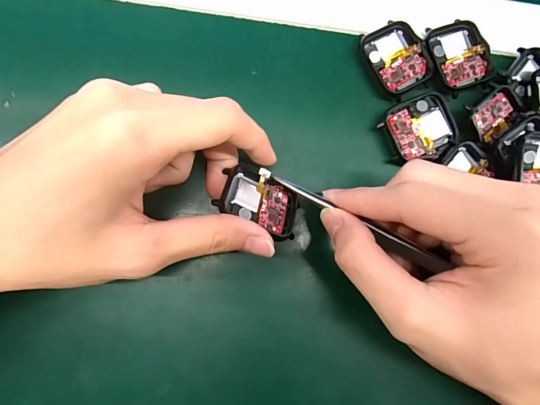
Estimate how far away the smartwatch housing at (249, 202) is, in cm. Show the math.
Edge pixels: (222, 172), (296, 211)
True span ≈ 4.8 cm
Span in pixels = √((296 − 222)² + (211 − 172)²) = 84 px
Focal length ≈ 360 px
Distance = focal length × true span ÷ span in pixels = 360 × 4.8 ÷ 84 = 20.6 cm
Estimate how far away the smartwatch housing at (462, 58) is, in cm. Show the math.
Edge pixels: (426, 30), (457, 96)
True span ≈ 4.7 cm
Span in pixels = √((457 − 426)² + (96 − 30)²) = 73 px
Distance = focal length × true span ÷ span in pixels = 360 × 4.7 ÷ 73 = 23.2 cm
